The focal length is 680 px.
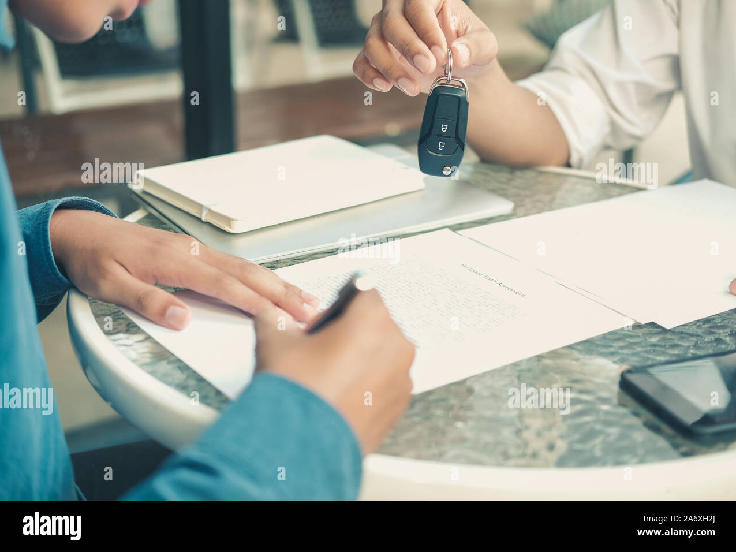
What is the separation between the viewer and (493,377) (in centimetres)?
48

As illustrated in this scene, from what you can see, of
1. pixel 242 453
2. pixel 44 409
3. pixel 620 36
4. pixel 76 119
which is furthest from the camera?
pixel 76 119

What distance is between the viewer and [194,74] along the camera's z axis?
156cm

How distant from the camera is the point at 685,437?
42 centimetres

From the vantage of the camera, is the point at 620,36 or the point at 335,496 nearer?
the point at 335,496

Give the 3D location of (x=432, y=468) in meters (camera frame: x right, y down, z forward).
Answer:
(0.04, 0.11, 0.39)

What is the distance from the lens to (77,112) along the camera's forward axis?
6.60 feet

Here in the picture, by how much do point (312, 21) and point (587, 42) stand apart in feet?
6.91

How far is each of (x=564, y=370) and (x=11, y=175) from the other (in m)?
1.44

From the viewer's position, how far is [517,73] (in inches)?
95.7

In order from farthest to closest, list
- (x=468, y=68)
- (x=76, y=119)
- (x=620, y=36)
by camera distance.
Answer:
(x=76, y=119)
(x=620, y=36)
(x=468, y=68)

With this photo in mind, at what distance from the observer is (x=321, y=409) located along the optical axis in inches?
14.2

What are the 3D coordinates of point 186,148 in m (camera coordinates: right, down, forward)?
(-0.46, -0.32, 1.71)

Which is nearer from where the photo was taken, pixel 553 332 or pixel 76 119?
pixel 553 332

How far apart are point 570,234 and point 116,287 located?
46cm

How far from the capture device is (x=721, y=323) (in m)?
0.56

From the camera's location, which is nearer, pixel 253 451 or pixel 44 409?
pixel 253 451

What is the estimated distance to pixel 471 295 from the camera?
0.58m

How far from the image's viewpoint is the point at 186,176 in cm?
81

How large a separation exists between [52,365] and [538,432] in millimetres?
1545

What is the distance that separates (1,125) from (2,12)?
1689 mm

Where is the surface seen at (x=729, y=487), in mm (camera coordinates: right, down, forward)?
(212, 124, 400)

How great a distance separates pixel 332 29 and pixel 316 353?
2818mm
